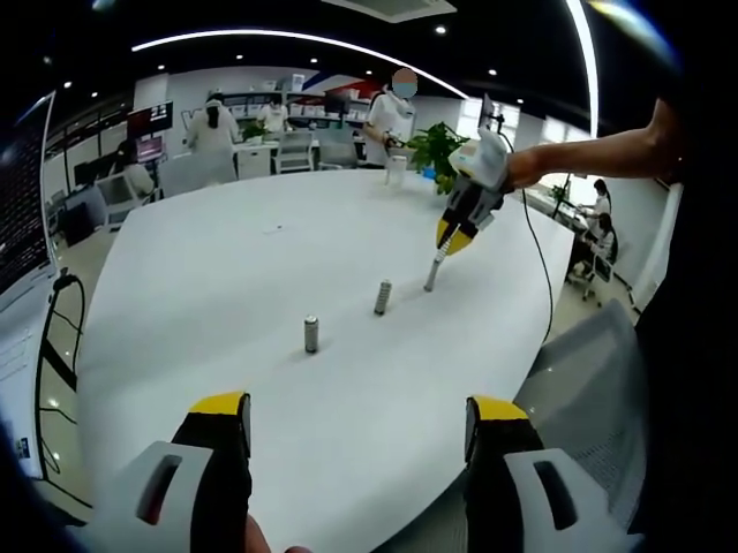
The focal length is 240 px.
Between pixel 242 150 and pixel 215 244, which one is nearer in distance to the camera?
pixel 215 244

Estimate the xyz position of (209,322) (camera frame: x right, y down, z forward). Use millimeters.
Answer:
(-221, 50, 299)

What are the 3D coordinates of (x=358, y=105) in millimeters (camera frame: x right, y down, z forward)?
(-112, -4279, 4565)

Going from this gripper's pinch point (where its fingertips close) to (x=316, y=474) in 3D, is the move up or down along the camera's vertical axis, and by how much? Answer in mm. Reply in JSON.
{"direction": "down", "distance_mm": 115}

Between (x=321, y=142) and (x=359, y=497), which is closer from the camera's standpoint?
(x=359, y=497)

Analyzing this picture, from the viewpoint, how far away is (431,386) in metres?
0.270

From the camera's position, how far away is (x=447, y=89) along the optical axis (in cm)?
427.7

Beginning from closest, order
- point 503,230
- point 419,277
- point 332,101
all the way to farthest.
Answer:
1. point 419,277
2. point 503,230
3. point 332,101

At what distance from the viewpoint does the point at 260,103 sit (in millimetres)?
3840

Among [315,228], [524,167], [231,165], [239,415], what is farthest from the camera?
[231,165]

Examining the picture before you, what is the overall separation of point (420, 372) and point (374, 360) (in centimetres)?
6.0

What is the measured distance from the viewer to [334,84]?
172.58 inches

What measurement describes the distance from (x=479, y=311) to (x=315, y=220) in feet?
1.479

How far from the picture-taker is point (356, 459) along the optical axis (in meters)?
0.193

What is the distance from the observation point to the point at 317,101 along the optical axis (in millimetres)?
4402

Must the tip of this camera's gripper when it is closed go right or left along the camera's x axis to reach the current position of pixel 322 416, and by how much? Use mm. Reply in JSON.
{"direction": "left", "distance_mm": 46}

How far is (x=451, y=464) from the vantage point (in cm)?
19.0

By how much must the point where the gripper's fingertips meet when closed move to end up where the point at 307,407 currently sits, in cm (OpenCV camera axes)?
(-6.2, 6.9, 11.6)

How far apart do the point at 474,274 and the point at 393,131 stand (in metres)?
1.449

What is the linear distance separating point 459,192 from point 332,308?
0.879 feet

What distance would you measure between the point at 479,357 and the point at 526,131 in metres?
5.998

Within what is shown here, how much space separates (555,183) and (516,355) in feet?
17.881

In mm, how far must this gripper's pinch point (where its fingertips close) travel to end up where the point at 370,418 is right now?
140

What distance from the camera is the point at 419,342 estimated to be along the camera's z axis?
0.326m

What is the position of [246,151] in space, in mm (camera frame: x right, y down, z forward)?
(-1355, -1581, 2280)

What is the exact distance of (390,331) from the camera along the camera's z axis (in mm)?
338

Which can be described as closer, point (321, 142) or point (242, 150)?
point (321, 142)
